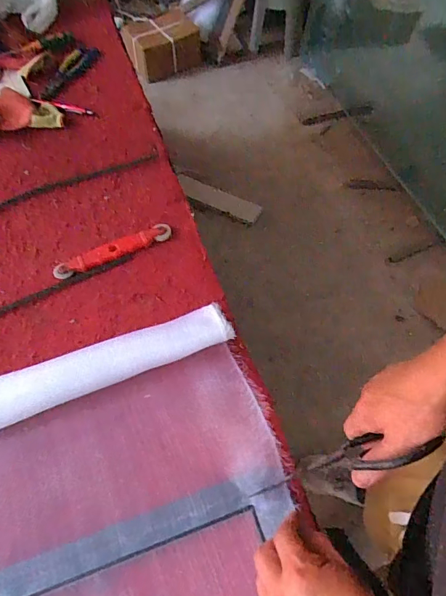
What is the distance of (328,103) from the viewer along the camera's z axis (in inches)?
95.63

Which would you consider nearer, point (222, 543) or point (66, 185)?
point (222, 543)

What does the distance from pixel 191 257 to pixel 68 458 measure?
349 mm

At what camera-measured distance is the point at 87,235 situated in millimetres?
733

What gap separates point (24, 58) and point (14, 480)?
0.898 m

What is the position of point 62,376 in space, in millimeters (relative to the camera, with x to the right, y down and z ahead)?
(-208, 101, 550)

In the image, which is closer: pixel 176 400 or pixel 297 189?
pixel 176 400

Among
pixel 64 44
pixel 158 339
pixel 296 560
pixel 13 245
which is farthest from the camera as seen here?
pixel 64 44

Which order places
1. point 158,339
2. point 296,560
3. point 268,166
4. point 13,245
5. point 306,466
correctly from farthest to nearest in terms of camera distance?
point 268,166 > point 13,245 > point 158,339 > point 306,466 > point 296,560

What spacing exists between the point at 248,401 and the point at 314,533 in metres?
0.166

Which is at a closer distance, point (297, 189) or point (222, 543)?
point (222, 543)

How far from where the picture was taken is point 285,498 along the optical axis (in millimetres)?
487

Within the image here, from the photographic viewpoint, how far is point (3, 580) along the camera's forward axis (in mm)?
467

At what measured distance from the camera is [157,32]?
2.512 metres

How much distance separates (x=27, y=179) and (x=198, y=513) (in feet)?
2.222

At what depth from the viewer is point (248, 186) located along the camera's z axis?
6.861 feet

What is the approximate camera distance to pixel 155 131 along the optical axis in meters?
0.865

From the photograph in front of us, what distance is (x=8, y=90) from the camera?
2.929 ft

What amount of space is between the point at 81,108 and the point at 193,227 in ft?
1.320

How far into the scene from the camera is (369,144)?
6.719 feet

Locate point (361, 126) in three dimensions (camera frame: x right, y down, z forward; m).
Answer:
(0.678, -0.834, 2.071)

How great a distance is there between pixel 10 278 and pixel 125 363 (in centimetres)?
27.0

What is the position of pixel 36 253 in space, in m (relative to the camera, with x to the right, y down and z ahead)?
(-0.312, -0.074, 0.708)
